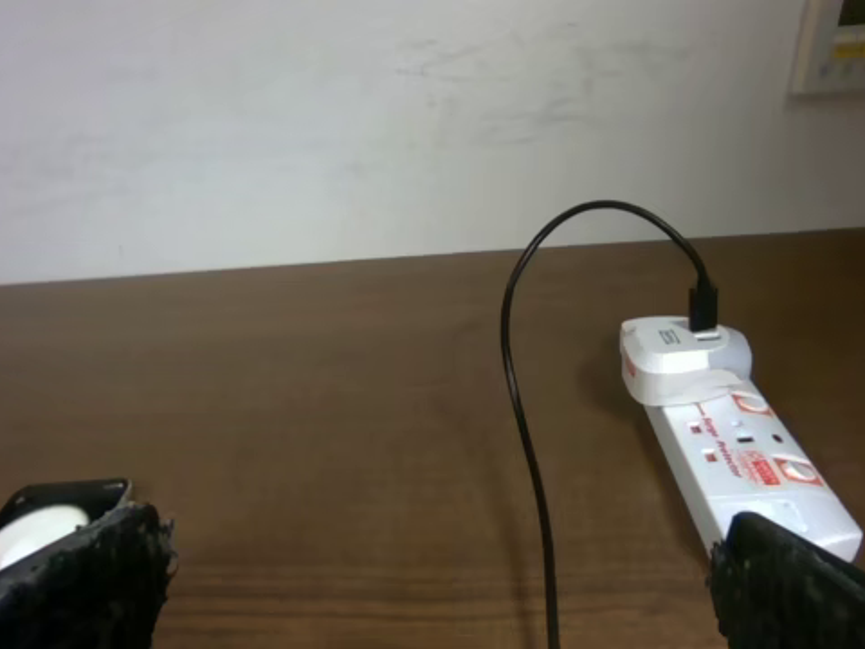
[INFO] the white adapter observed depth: 295 mm
